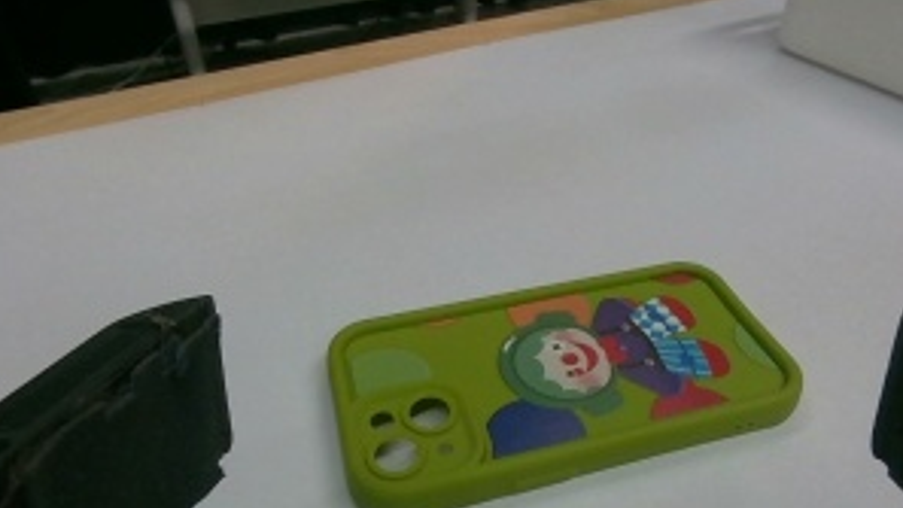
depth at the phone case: 21.2 centimetres.
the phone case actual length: 15.0 centimetres.
